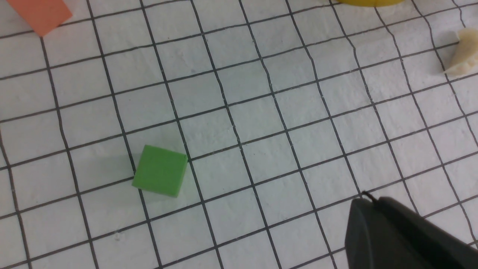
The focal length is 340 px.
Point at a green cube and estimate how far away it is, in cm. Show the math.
Location: (161, 166)
Edges: (138, 165), (182, 177)
Size in pixels = sqrt((182 - 138)^2 + (177 - 165)^2) = 46 px
Physical size ≈ 3.6 cm
Depth = focal length * physical size / size in pixels = 340 * 3.6 / 46 = 26.6 cm
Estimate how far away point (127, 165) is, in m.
0.30
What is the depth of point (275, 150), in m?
0.32
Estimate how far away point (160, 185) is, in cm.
26.3
